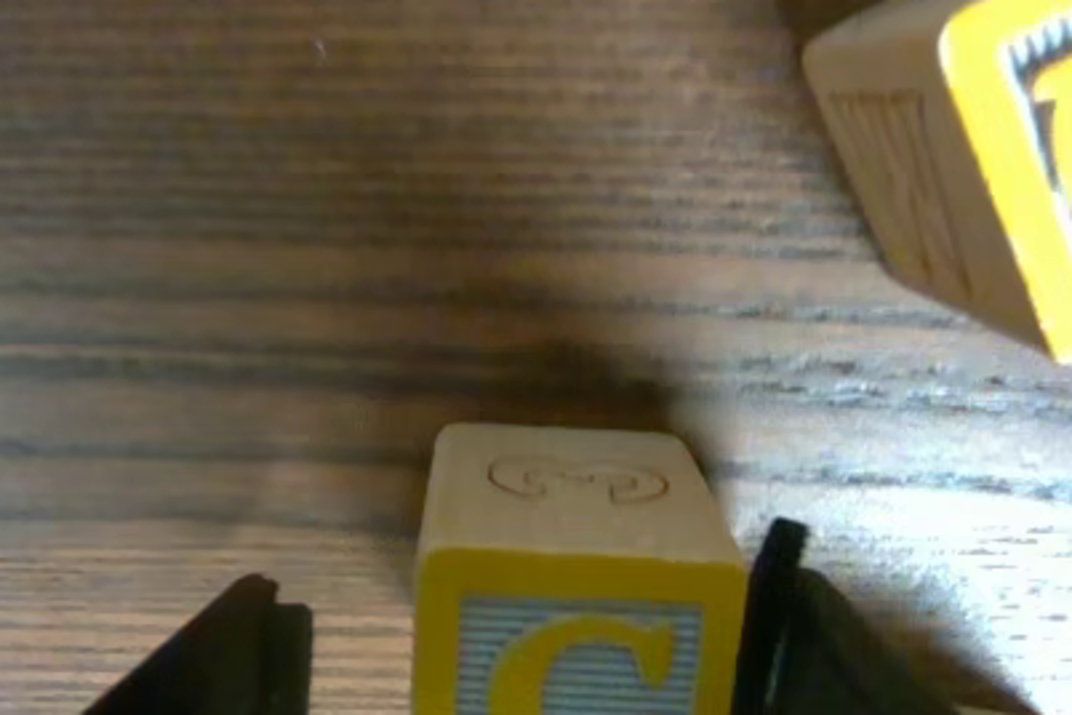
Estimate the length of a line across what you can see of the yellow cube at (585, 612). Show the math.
Physical size ≈ 2.9 cm
Edges: (416, 607), (743, 617)
Size in pixels = sqrt((743 - 416)^2 + (617 - 607)^2) = 327 px
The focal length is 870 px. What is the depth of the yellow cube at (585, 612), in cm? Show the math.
Distance from the camera = focal length * physical size / size in pixels = 870 * 2.9 / 327 = 7.7 cm
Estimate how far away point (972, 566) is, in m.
0.11
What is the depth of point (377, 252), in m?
0.10
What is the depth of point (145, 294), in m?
0.10
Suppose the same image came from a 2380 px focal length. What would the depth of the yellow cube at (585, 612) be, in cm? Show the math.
Distance from the camera = focal length * physical size / size in pixels = 2380 * 2.9 / 327 = 21.1 cm
